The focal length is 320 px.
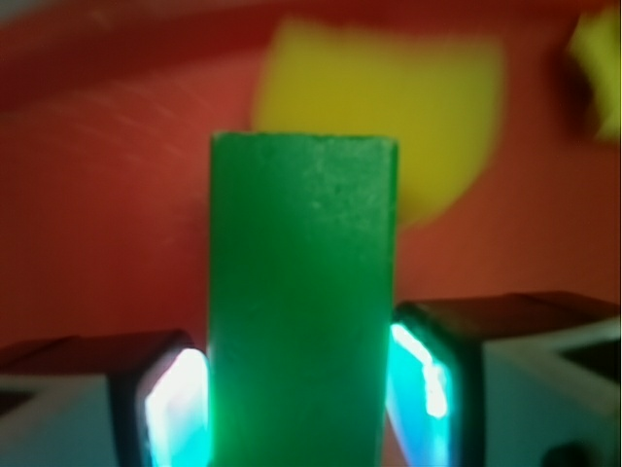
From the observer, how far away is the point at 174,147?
102 millimetres

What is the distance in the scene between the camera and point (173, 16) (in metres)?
0.095

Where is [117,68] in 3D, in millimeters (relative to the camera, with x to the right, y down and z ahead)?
(-57, -54, 98)

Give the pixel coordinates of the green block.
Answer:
(303, 293)

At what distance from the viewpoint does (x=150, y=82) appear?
3.94 inches

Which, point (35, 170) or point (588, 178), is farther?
point (588, 178)

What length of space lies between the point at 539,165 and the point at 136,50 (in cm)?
15.1

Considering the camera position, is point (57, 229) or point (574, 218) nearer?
point (57, 229)

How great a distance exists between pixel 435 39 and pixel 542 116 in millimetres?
53

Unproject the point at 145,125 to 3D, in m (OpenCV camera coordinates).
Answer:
(-0.048, -0.036, 0.101)

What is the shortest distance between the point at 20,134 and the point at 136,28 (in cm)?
5.0

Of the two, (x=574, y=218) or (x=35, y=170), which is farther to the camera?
(x=574, y=218)

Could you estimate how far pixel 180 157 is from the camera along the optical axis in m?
0.103

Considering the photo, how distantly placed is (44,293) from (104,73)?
0.240 ft

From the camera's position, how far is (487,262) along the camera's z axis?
0.386ft

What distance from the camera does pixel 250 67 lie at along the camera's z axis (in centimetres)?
10.4

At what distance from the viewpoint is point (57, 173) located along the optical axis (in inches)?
3.84

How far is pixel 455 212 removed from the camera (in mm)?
115
